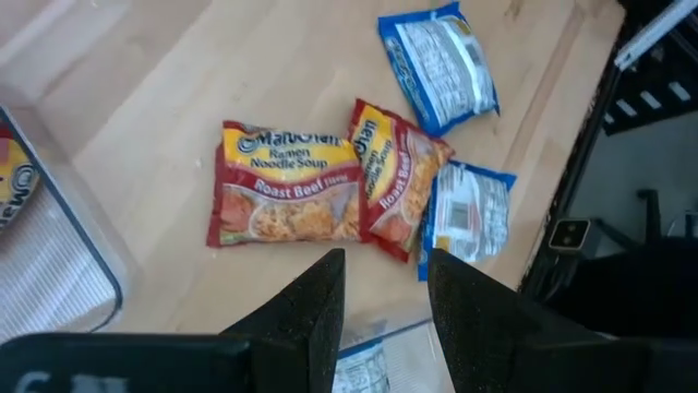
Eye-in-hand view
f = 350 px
How far does the TCP still need to travel forward to reach the level of the red-orange Maruchan packet at (289, 198), in cm?
19.5 cm.

L/R offset to the red-orange Maruchan packet at (289, 198) from the tips, in cm?
6.6 cm left.

